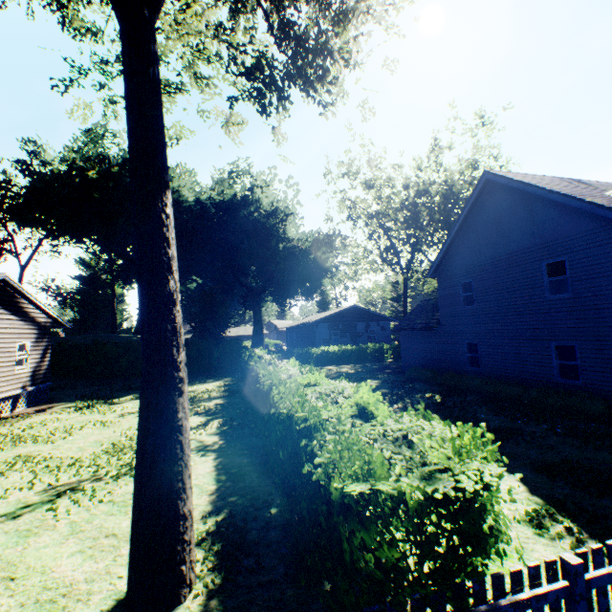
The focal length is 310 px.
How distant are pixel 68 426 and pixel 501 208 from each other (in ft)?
72.5

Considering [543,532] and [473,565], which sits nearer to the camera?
[473,565]

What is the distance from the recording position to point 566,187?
13.5m

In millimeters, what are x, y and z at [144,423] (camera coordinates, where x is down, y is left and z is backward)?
(1578, 2170, -4121)

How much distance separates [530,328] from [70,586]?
55.7ft

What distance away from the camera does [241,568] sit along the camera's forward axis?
4504 mm

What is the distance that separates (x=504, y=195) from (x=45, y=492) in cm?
2034

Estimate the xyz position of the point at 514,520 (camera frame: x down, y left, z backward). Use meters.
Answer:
(3.75, -3.65, -5.34)

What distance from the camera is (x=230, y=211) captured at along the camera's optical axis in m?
39.1

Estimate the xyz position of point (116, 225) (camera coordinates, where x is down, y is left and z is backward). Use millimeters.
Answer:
(-9886, 23223, -37438)

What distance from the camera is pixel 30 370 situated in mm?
16719

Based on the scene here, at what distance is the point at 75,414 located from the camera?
1455cm

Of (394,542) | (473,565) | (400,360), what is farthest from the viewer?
(400,360)

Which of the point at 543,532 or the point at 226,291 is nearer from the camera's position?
the point at 543,532

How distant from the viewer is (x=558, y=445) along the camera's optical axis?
856 cm

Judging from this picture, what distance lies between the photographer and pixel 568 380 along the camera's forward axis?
12.5 meters

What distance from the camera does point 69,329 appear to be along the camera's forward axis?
67000mm

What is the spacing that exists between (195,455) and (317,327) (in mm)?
29177

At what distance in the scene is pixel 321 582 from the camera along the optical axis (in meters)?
3.27

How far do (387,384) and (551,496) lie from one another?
13.0 metres

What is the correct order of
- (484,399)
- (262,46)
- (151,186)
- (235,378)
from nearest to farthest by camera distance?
(151,186), (262,46), (484,399), (235,378)

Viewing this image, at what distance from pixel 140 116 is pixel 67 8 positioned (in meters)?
10.1
